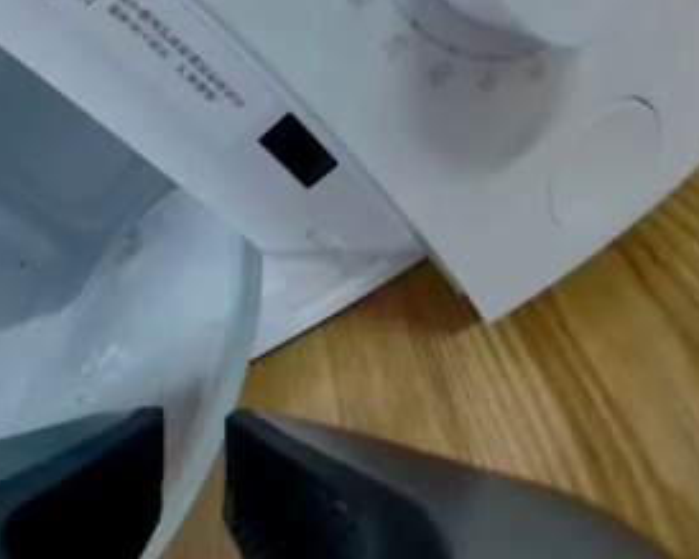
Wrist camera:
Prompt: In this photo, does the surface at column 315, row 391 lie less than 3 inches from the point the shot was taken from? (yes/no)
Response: no

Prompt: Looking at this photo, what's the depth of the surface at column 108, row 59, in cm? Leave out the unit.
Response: 6.8

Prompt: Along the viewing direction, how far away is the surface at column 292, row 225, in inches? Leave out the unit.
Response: 4.6

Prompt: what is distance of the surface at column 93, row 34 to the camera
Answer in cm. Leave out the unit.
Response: 6.2

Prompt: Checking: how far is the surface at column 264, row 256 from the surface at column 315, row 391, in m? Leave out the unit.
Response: 0.070

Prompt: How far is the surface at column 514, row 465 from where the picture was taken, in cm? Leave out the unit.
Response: 11.4

